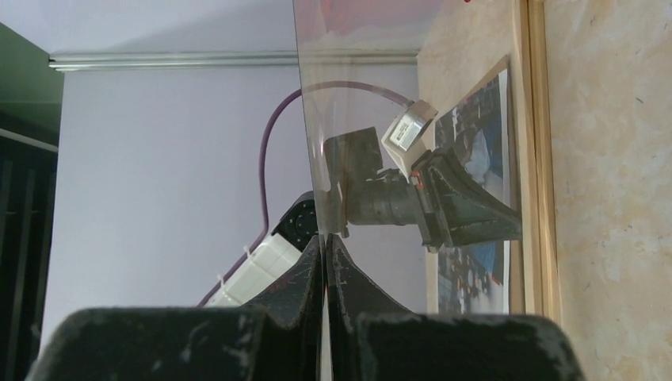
Q: Point [275, 48] and point [567, 327]: which one is nearer to the camera?
A: Point [567, 327]
Q: Which is closer to the camera if you compare point [87, 190] and point [10, 246]?
A: Point [87, 190]
Q: How far from the camera would you say point [83, 191] is? No need to be exact.
A: 33in
Q: Camera distance of point [270, 309]? No need to be exact.
A: 3in
Q: How much distance separates the camera from point [454, 167]? No need to be exact.
A: 14in
